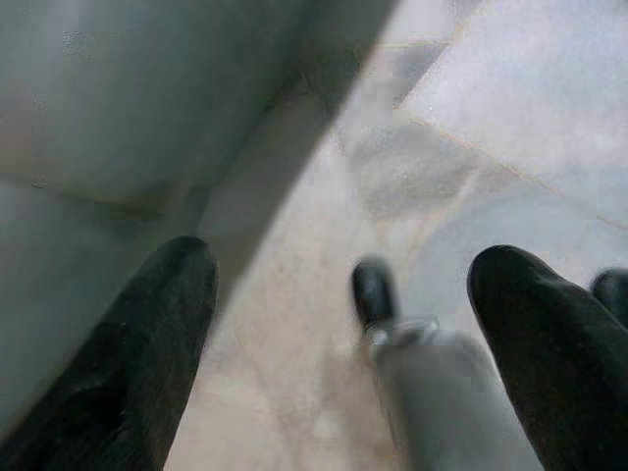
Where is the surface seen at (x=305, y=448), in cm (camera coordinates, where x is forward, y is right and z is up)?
(68.7, -2.0, -36.9)

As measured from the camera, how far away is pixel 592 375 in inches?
2.40

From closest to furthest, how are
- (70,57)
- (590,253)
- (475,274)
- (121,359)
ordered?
(121,359)
(475,274)
(70,57)
(590,253)

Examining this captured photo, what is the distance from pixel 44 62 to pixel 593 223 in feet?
2.335

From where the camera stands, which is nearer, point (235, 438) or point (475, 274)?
point (475, 274)

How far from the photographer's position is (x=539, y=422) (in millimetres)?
72

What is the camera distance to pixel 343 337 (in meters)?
0.661

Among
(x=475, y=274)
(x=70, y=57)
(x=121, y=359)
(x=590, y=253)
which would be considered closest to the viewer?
(x=121, y=359)

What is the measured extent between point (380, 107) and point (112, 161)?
17.84 inches

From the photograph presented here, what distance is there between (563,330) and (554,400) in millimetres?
12

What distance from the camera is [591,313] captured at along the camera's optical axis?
0.068 m

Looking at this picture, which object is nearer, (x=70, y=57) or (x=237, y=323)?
(x=70, y=57)

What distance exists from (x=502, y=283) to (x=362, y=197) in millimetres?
569

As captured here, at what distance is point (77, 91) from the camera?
0.901 ft

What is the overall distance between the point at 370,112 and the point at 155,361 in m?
0.633

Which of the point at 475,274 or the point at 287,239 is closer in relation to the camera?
the point at 475,274

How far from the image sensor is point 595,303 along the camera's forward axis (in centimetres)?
7.0

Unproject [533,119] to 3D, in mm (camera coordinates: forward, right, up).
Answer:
(619, 337, 182)

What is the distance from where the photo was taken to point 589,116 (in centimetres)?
60.9

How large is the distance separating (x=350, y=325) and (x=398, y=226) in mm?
181

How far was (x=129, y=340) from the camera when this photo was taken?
0.062m

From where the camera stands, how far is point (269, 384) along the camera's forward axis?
26.84 inches

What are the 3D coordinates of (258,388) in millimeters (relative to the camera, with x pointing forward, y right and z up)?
(684, -101, -262)
